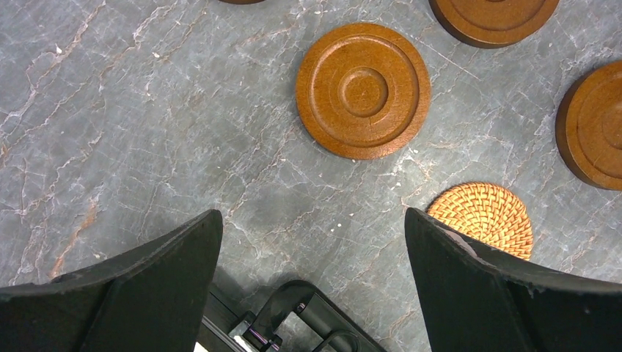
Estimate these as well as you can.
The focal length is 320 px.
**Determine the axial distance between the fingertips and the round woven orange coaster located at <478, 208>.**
about 6.7 cm

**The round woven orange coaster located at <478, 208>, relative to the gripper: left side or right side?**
right

